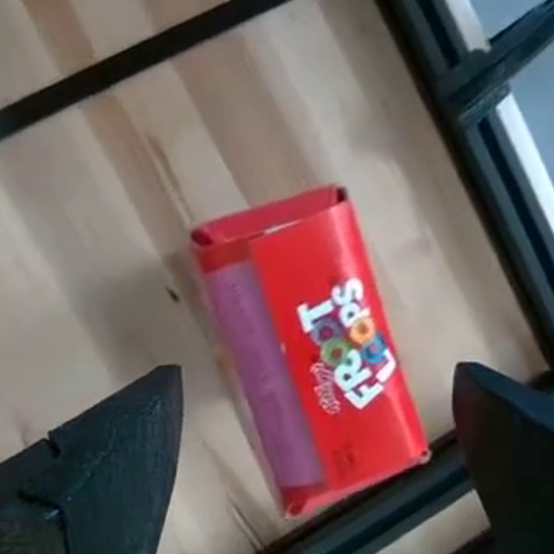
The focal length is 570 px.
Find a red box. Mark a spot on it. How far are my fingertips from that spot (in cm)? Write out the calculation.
Where the fingertips would meet: pixel (324, 386), depth ~ 10.9 cm
Red box: pixel (297, 308), depth ~ 13.3 cm
Forward = object depth - fingertip depth = 13.3 - 10.9 = 2.4 cm
Right of the fingertips ~ -0.4 cm
Down from the fingertips ~ -1.4 cm
Distance = sqrt(forward**2 + right**2 + down**2) = sqrt(2.4**2 + (-0.4)**2 + (-1.4)**2) = 2.8 cm
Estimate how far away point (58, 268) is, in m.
0.240
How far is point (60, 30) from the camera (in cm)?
23.6
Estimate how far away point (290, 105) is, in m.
0.254
